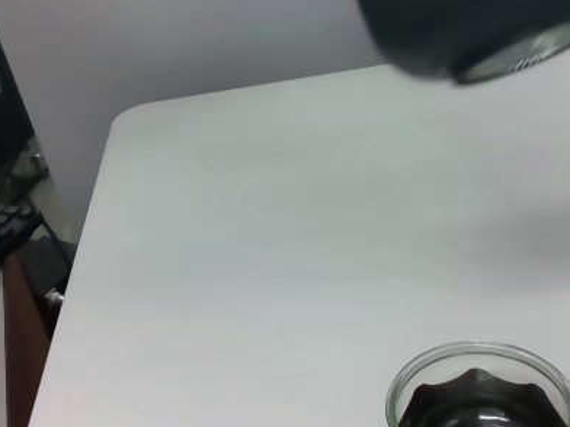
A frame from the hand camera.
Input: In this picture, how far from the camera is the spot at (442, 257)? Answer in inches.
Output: 20.1 inches
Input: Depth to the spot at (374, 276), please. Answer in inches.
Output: 20.0 inches
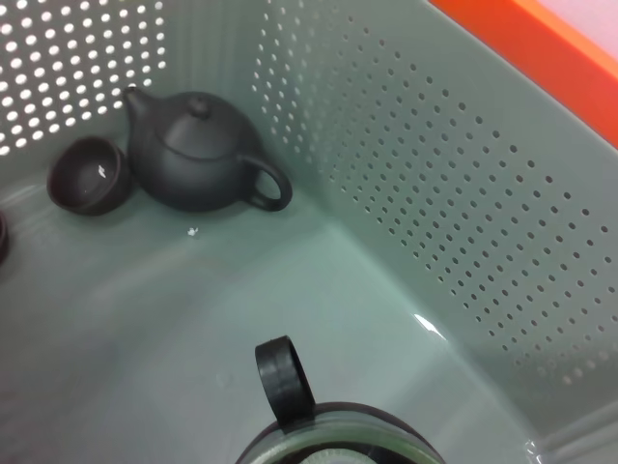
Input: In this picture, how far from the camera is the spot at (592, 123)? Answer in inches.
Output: 9.3 inches
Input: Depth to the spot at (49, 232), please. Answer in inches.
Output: 14.1 inches
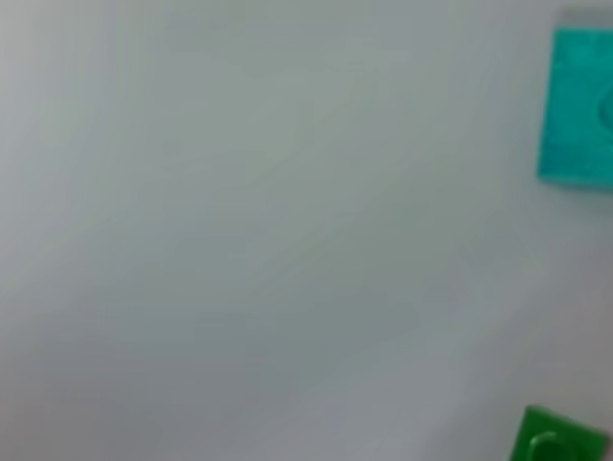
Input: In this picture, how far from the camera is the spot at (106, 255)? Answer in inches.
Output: 9.4 inches
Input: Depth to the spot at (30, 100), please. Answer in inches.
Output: 10.0 inches
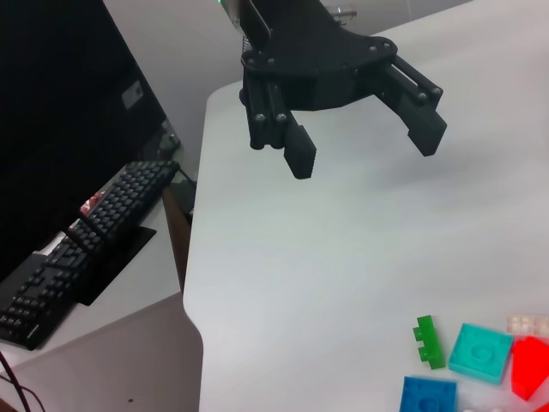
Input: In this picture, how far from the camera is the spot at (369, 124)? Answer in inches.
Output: 22.2 inches
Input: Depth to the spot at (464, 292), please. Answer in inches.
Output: 14.4 inches
